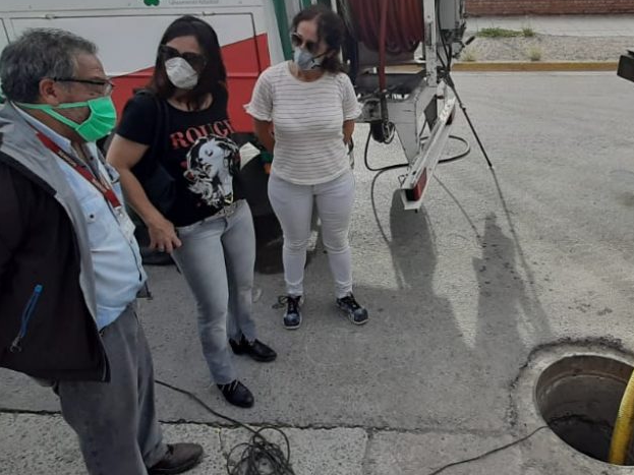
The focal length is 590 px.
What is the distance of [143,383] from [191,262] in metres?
0.50

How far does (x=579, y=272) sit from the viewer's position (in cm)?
368

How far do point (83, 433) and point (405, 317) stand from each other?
1.86 metres

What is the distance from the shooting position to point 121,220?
2107 mm

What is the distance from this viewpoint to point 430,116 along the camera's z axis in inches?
199

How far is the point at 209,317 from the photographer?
9.01 ft

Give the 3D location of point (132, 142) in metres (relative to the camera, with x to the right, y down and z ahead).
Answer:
(-0.67, -0.36, 2.40)

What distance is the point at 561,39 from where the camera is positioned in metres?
11.4

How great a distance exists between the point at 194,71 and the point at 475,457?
1943mm

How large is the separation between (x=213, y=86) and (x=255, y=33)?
5.37 ft

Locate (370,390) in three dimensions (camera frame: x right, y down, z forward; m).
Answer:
(0.28, 0.76, 2.95)

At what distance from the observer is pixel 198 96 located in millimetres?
2465

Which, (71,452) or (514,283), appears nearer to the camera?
(71,452)

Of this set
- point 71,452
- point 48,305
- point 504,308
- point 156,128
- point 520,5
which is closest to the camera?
point 48,305

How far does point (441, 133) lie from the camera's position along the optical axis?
458 centimetres

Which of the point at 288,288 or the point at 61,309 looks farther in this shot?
the point at 288,288

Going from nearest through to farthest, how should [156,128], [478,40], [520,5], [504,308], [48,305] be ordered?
[48,305] < [156,128] < [504,308] < [478,40] < [520,5]

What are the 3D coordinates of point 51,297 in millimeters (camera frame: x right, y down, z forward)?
(-723, 167, 1846)

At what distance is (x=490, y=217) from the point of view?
4.60 meters

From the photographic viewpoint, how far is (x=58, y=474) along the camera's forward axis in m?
2.75

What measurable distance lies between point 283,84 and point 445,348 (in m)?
1.62

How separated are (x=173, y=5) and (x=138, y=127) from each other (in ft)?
6.64

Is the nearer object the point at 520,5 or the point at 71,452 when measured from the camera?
the point at 71,452
